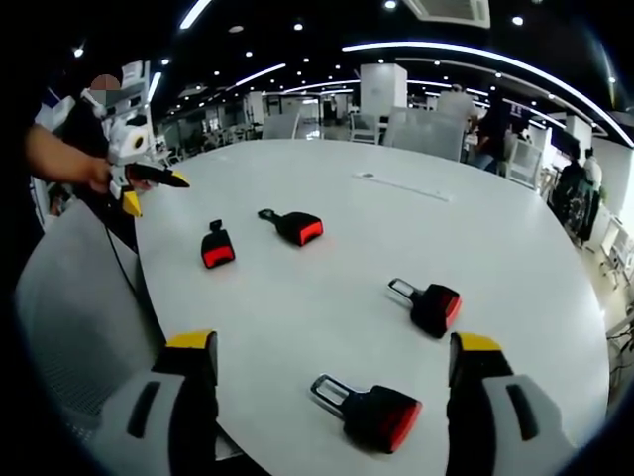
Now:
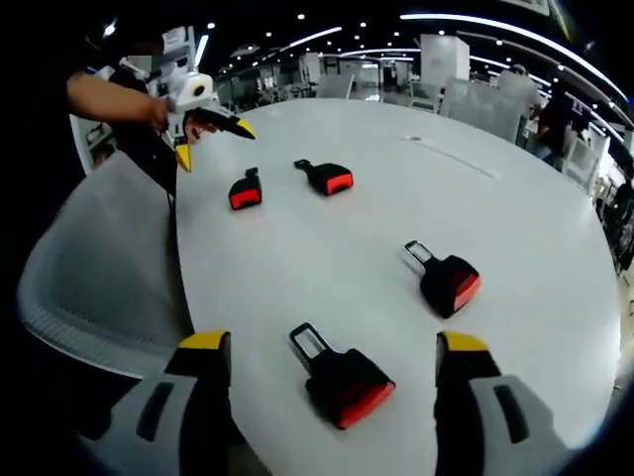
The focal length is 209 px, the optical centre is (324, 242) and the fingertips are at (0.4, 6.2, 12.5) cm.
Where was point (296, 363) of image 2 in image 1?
[324, 413]
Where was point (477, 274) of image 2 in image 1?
[458, 295]
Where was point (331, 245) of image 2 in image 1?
[318, 295]
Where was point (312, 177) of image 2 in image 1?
[281, 227]
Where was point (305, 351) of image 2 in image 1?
[331, 400]
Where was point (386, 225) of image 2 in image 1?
[363, 265]
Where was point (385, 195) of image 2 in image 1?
[355, 237]
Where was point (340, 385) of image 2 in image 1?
[378, 418]
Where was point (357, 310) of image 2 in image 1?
[363, 351]
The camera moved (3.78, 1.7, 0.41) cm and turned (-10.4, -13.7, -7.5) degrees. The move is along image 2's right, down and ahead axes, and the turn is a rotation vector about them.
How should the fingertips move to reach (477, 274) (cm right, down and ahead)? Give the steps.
Same point in image 1: (458, 295)
Lens distortion: too large to triangulate
Depth ≈ 15.0 cm
Right of the camera ≈ 13.8 cm
Down from the camera ≈ 2.9 cm
Offset = (right, down, depth) - fingertips = (13.8, 2.9, 15.0) - (0.4, 6.2, 12.5) = (13.4, -3.3, 2.5) cm
If I closed now, would that point be between the fingertips? no
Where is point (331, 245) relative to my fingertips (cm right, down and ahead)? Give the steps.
Same point in image 1: (318, 295)
Lens distortion: small
With the camera's turn undone = (318, 295) rotated by (10.4, 13.7, 7.5) degrees = (364, 259)
Disparity in x = 364 - 331 = 33 px
Pixels from centre = 364 - 324 = 40 px
Depth = (focal length × move right - pixels from centre × move ahead) / disparity = (209 × 3.78 - 40 × 0.41) / 33 = (790.02 - 16.4) / 33 = 773.62 / 33 = 23.4 cm
Right of the camera = (x - centre x) × depth / focal length = (331 - 324) × 23.4 / 209 = 0.8 cm
Down from the camera = (y - centre y) × depth / focal length = (245 - 242) × 23.4 / 209 = 0.3 cm
Offset = (right, down, depth) - fingertips = (0.8, 0.3, 23.4) - (0.4, 6.2, 12.5) = (0.4, -5.9, 10.9) cm
If I closed now, would that point be between the fingertips? no
